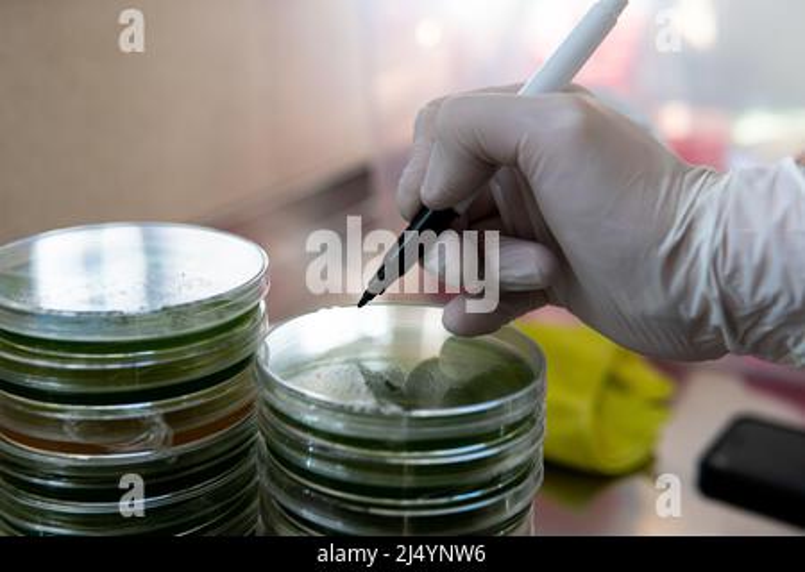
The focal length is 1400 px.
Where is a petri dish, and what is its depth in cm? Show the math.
Position in the image: (399, 426)
Opposite edges: (260, 415), (542, 437)
Size in pixels = sqrt((542 - 260)**2 + (437 - 415)**2) = 283 px
Real size ~ 8.5 cm
Depth = focal length * real size / size in pixels = 1400 * 8.5 / 283 = 42.0 cm
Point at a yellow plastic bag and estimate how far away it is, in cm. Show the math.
Position in the image: (598, 401)
Opposite edges: (555, 326), (637, 467)
Size in pixels = sqrt((637 - 555)**2 + (467 - 326)**2) = 163 px
Real size ~ 7.8 cm
Depth = focal length * real size / size in pixels = 1400 * 7.8 / 163 = 67.0 cm
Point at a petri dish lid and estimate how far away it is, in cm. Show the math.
Position in the image: (398, 372)
Opposite edges: (258, 365), (544, 386)
Size in pixels = sqrt((544 - 258)**2 + (386 - 365)**2) = 287 px
Real size ~ 9.1 cm
Depth = focal length * real size / size in pixels = 1400 * 9.1 / 287 = 44.4 cm
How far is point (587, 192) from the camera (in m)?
0.448
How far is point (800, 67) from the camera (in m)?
0.750
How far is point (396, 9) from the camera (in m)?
0.854
